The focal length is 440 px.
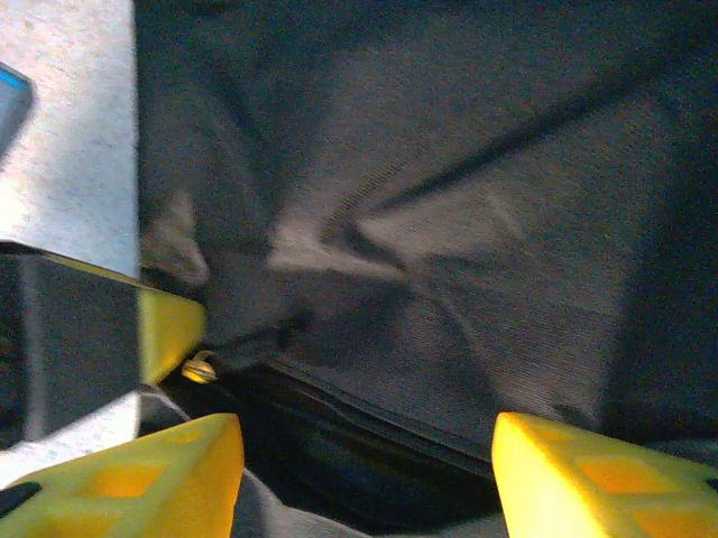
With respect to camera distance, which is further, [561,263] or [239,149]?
[239,149]

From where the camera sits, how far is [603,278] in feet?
0.456

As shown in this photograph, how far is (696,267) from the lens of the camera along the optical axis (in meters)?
0.136

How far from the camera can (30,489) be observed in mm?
62

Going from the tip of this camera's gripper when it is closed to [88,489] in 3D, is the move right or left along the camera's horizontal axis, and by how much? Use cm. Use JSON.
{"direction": "left", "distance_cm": 4.3}

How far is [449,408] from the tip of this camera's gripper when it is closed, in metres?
0.068

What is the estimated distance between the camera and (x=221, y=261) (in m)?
0.183

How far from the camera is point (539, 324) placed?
0.144m

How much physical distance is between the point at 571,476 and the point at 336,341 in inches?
4.44

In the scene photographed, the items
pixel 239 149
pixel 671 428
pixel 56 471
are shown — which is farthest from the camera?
pixel 239 149

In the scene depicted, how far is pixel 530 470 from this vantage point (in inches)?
2.91

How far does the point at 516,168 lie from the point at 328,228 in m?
0.069

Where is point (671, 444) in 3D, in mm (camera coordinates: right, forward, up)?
(98, 138, -54)

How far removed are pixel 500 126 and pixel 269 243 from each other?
95mm

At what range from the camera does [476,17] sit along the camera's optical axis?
0.502 feet

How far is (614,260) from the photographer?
13.8 centimetres

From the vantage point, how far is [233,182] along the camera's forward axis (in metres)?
0.176

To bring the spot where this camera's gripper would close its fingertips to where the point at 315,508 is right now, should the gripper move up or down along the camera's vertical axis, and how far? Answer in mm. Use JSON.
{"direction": "down", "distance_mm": 54}

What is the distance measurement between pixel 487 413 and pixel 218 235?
0.124 meters

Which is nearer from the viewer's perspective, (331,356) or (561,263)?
(561,263)

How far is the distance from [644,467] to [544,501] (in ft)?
0.053

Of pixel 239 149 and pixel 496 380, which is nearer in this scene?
pixel 496 380

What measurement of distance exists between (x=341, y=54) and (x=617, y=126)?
0.327 ft

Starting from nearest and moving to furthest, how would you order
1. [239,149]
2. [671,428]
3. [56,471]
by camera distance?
[56,471]
[671,428]
[239,149]

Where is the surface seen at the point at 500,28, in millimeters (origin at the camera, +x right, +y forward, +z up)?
(49, 151, 85)

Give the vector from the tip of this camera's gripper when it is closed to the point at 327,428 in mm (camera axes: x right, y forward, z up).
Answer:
(-14, 77, -26)

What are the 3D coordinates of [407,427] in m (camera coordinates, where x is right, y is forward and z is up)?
(0.017, 0.157, -0.055)
